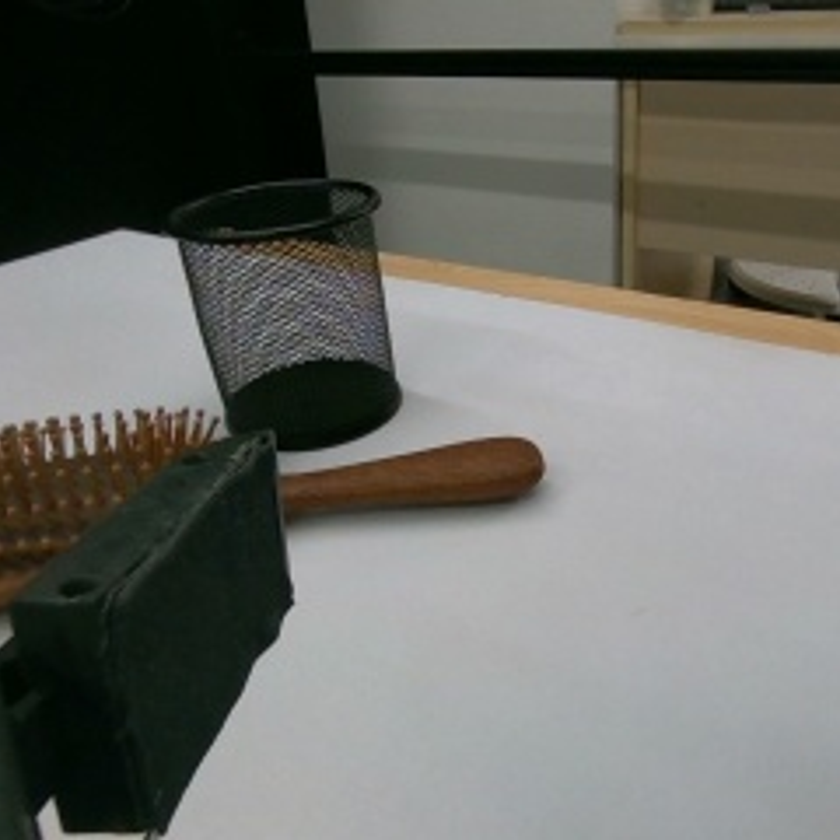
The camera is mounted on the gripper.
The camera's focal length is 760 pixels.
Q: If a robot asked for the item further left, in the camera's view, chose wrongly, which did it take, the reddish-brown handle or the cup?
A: the reddish-brown handle
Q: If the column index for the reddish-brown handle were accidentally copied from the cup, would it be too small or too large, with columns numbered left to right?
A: too small
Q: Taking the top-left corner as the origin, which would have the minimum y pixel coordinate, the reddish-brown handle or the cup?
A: the cup
